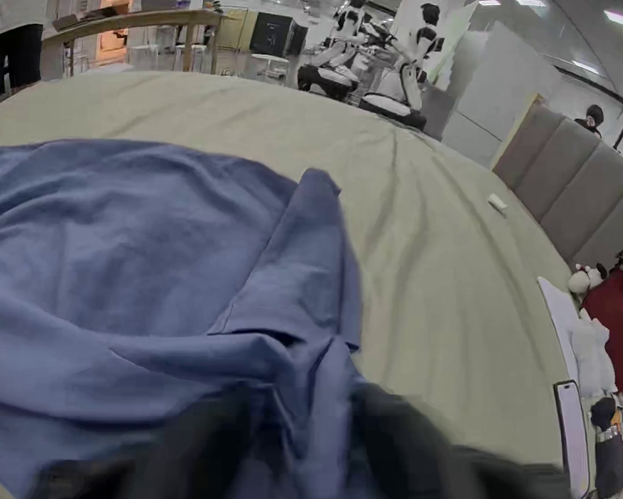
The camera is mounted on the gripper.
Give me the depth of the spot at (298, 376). 10.5 centimeters
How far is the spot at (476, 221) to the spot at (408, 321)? 28.9 centimeters
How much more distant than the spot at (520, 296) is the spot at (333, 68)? 266.2 centimeters
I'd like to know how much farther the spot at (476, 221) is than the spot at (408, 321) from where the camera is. 18.3 centimeters
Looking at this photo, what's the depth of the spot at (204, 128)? 31.7 centimeters
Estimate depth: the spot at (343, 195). 27.9 centimeters
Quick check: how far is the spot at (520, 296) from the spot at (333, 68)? 365.7 centimeters
